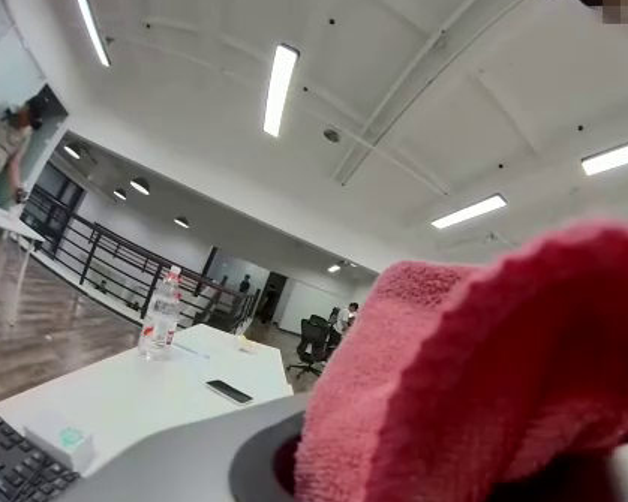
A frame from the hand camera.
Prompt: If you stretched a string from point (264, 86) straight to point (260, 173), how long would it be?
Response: About 1.29 m, straight-line.

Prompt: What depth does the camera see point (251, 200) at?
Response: I'd say 3.61 m.

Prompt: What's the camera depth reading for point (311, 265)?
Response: Its depth is about 5.42 m.

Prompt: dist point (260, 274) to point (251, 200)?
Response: About 2.65 m.

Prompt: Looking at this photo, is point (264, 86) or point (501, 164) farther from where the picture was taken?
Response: Point (264, 86), I'd say.

